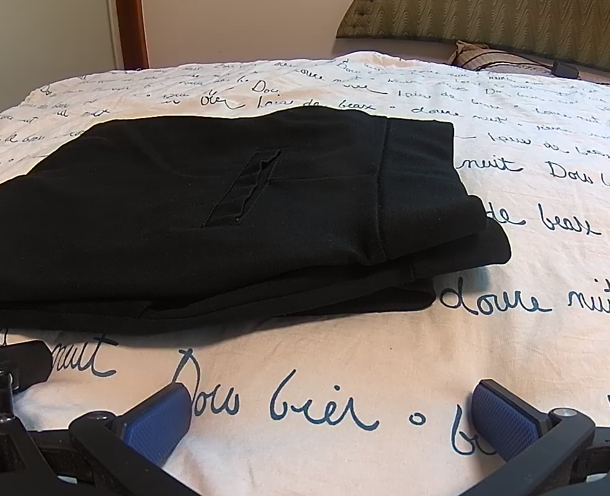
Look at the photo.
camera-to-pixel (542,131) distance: 13.9 inches.
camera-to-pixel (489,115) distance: 15.4 inches.
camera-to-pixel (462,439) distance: 4.7 inches.
